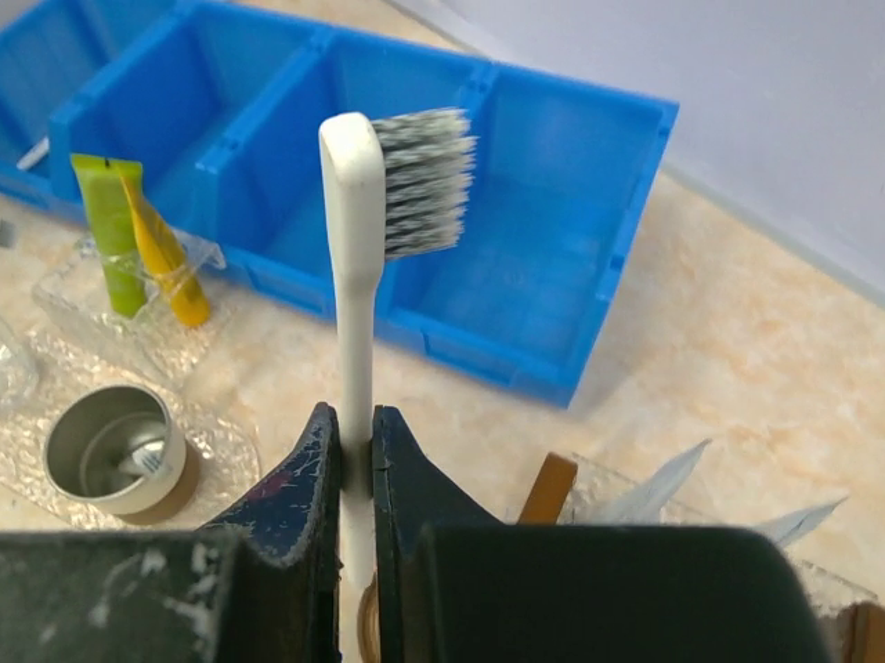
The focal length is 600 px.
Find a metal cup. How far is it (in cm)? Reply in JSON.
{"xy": [123, 462], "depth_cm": 42.6}
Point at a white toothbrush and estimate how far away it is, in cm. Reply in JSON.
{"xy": [396, 162], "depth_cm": 8.9}
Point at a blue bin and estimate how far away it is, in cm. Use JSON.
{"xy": [208, 102], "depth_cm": 62.9}
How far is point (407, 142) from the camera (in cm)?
9.0
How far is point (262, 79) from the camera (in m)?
0.608
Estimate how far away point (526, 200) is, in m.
0.554
